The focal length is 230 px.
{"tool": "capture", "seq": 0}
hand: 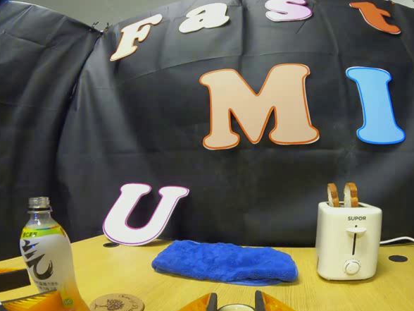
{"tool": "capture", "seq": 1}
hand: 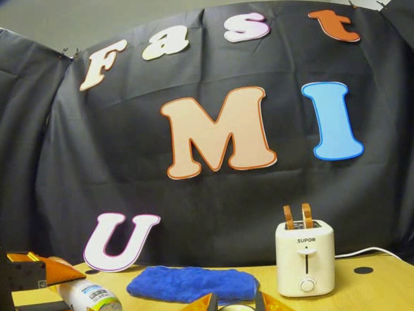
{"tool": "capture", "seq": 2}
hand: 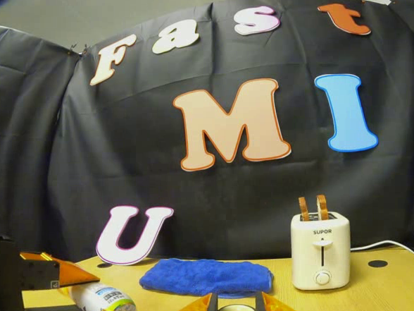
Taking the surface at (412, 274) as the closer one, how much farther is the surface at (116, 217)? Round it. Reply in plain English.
by 60 cm
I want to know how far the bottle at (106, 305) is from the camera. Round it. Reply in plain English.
About 18 cm from the camera.
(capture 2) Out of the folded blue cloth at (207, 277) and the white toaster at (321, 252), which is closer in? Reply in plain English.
I'd say the white toaster.
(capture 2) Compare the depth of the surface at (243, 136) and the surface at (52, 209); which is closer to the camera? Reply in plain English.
It looks like the surface at (243, 136) is nearer.
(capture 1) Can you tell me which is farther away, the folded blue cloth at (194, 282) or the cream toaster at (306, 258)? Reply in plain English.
The folded blue cloth is the more distant one.
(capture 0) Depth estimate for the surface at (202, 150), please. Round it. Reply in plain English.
Close to 80 cm.
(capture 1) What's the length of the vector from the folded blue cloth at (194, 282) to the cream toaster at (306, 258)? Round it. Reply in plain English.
Roughly 29 cm.
